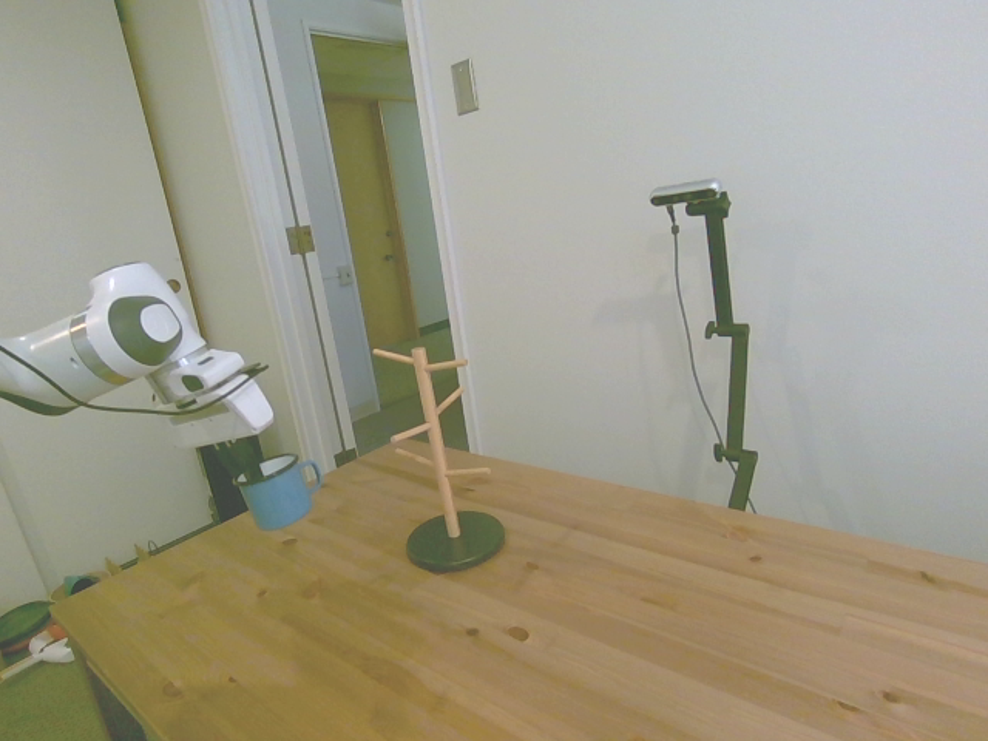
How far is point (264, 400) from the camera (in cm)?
79.8
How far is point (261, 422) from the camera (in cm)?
78.6
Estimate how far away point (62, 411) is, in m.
0.71
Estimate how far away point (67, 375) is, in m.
0.68
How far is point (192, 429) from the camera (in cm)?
84.4
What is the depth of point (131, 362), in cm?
67.9
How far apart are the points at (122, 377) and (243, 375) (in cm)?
13.7
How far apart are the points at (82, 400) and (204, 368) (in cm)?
13.4
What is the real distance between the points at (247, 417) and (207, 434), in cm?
10.2
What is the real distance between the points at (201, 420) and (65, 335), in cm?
20.1
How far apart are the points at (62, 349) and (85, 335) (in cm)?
3.2
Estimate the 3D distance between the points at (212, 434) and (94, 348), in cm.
20.5
